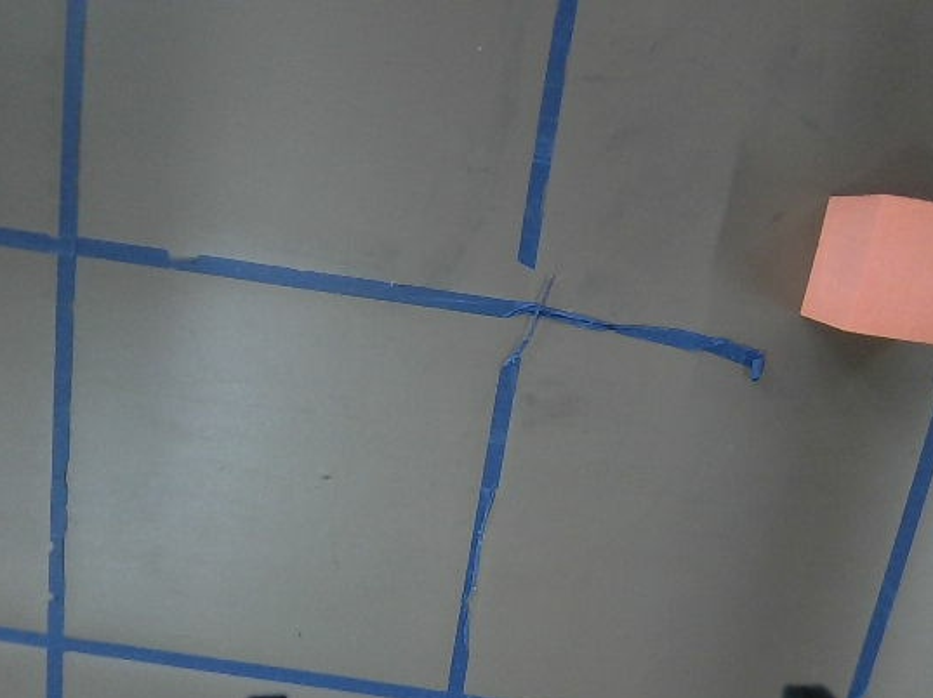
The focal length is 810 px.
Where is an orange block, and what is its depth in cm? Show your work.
Position in the image: (900, 268)
Edge pixels: (892, 339), (914, 199)
Span in the image = √((914 − 892)² + (339 − 199)²) = 142 px
Actual span ≈ 6.3 cm
Distance from the camera = focal length × actual span ÷ span in the image = 810 × 6.3 ÷ 142 = 35.9 cm
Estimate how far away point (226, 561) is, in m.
0.472
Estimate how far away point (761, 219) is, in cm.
41.7
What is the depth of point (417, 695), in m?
0.490
